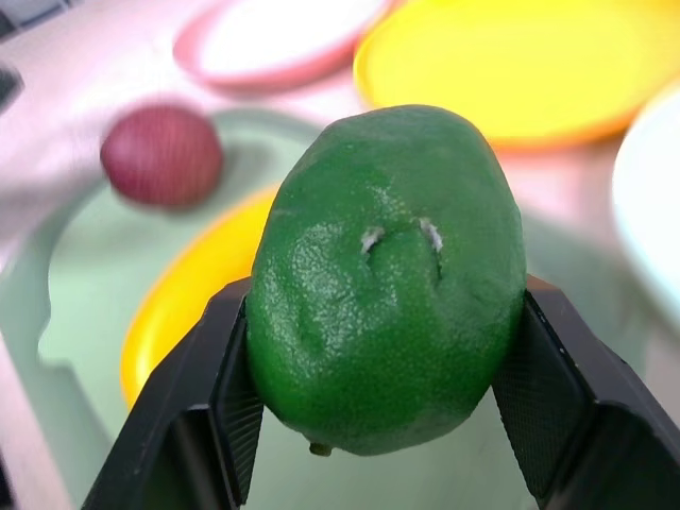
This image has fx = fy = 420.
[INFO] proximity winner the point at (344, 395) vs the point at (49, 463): point at (344, 395)
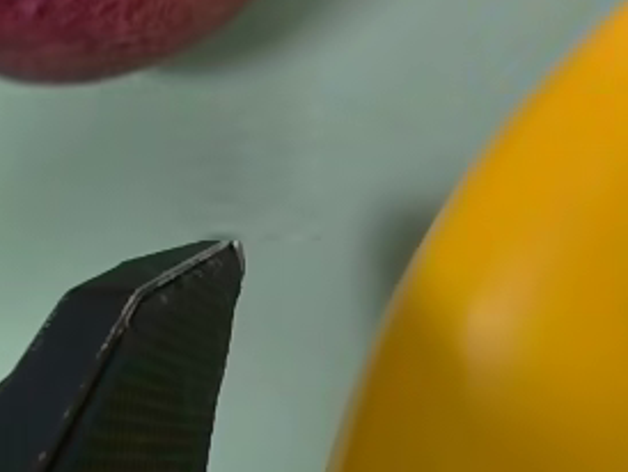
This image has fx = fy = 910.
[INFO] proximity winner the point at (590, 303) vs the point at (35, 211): point at (590, 303)
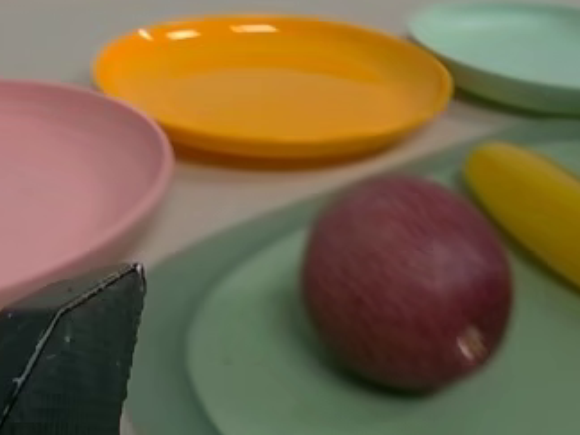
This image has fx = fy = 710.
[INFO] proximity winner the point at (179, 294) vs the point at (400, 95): point at (179, 294)
